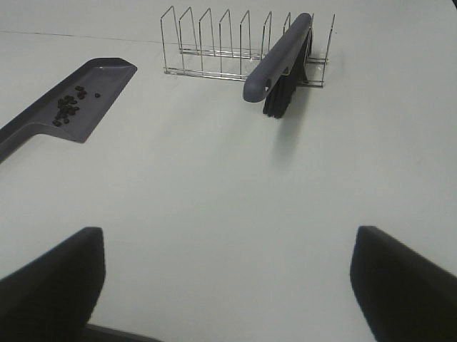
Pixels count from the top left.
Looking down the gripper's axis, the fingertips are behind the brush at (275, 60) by 14.8 inches.
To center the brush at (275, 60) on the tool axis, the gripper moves 2.7 inches right and 1.0 inches up.
